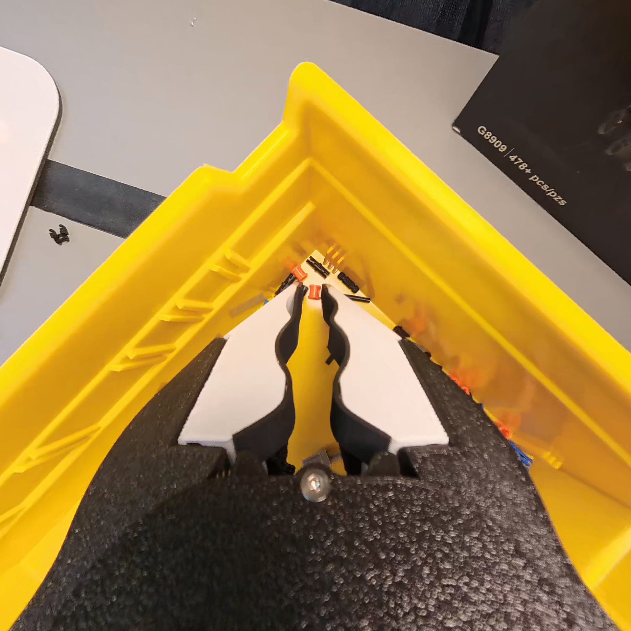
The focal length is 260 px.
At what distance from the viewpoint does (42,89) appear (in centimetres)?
16.1

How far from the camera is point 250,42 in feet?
0.538

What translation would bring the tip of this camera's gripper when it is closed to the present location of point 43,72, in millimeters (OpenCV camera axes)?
(-165, -133, 8)

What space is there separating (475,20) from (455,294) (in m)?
1.284

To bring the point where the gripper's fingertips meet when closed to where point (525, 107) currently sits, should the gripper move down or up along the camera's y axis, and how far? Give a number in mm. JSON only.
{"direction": "up", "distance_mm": 84}

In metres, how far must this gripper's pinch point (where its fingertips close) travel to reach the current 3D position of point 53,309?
0.165

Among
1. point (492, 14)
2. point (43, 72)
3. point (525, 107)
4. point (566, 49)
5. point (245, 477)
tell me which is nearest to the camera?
point (245, 477)

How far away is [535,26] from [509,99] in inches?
1.11

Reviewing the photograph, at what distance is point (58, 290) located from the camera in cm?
16.6

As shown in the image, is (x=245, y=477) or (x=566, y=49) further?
(x=566, y=49)

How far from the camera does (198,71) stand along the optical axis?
0.539 feet

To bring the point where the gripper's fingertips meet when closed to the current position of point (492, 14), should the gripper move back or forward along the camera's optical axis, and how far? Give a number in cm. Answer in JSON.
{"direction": "forward", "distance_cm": 68.9}

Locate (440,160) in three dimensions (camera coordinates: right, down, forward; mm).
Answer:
(77, -95, 163)

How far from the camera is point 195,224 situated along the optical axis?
0.225 ft

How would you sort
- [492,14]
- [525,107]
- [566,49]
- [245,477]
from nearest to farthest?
[245,477], [566,49], [525,107], [492,14]

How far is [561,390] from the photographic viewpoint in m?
0.086

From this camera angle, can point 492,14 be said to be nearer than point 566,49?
No

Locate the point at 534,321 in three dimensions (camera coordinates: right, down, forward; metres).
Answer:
(0.057, 0.002, 0.068)

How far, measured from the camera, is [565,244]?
0.162 meters

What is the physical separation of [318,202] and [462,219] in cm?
5.9

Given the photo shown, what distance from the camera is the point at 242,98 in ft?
0.539

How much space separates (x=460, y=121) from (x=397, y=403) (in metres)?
0.173

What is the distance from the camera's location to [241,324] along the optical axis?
10.1cm

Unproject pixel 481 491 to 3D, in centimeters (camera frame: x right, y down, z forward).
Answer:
(3.4, 3.6, 5.5)

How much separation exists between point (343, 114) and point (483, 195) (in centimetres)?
14.3

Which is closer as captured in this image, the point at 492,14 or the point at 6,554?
the point at 6,554

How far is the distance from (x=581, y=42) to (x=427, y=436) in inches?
5.92
